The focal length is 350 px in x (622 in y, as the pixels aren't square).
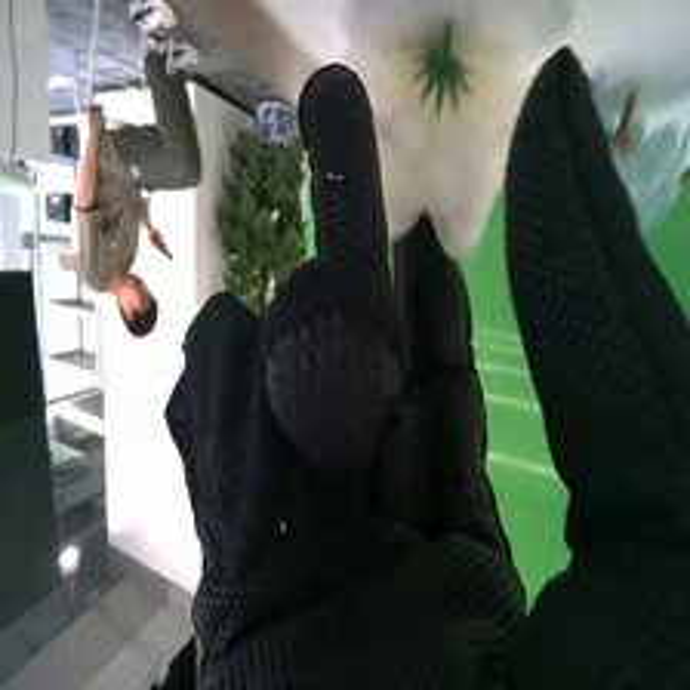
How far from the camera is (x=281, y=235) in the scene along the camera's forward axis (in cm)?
277.4

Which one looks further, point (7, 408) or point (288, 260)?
point (288, 260)

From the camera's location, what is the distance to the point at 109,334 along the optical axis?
2.874 meters

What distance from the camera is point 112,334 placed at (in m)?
2.863

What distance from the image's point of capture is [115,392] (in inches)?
114.11

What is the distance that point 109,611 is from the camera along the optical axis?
2698mm

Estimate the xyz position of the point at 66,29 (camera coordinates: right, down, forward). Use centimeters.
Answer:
(-170.2, -106.3, 208.2)

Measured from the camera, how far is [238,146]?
276.8cm

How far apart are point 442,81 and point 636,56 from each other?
69mm

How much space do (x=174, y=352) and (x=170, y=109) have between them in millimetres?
1118

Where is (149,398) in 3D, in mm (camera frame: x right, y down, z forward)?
(-1599, 255, 2779)

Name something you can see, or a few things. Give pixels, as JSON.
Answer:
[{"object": "white flower", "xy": [405, 130]}]

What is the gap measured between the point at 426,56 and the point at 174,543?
3169 mm

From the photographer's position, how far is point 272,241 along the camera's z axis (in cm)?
271.8

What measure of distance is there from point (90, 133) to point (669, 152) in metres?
2.256

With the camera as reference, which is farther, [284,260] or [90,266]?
[284,260]

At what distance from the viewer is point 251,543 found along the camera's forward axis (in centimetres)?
6.8

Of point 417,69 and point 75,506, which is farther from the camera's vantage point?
point 75,506
